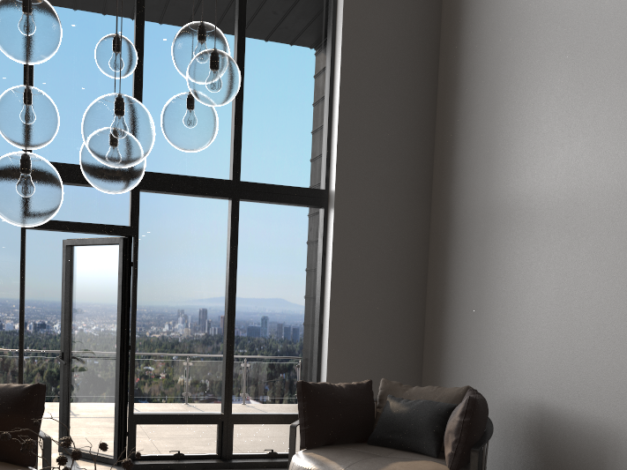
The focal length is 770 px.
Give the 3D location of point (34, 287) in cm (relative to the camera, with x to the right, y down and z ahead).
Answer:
(-817, 155, 2271)

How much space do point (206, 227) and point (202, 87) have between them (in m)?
4.23

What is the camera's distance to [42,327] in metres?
22.6

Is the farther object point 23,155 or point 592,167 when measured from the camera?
point 592,167

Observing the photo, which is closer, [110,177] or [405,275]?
[110,177]

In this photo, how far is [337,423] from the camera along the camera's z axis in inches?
220

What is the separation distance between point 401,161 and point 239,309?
2.00 metres

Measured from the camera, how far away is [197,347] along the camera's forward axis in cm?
677

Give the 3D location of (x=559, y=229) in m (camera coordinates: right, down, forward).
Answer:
(1.70, -0.03, 5.43)

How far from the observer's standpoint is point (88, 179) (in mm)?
2904

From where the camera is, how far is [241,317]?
6923 mm

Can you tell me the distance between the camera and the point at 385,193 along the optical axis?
23.6 ft

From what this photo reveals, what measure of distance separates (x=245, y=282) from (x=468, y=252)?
1975mm

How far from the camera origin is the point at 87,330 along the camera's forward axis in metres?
6.88

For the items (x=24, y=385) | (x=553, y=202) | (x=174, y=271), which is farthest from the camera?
(x=174, y=271)

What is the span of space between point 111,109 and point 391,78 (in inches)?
197

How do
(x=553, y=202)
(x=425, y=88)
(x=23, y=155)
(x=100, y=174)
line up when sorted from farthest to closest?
(x=425, y=88) > (x=553, y=202) > (x=100, y=174) > (x=23, y=155)

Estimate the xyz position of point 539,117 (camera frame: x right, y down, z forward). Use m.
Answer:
(1.63, -0.83, 5.82)

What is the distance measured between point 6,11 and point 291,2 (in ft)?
15.8

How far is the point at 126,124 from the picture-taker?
2581mm

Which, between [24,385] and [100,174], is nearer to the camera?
[100,174]

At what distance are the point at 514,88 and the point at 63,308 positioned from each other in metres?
4.28

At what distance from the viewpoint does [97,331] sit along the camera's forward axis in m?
6.80
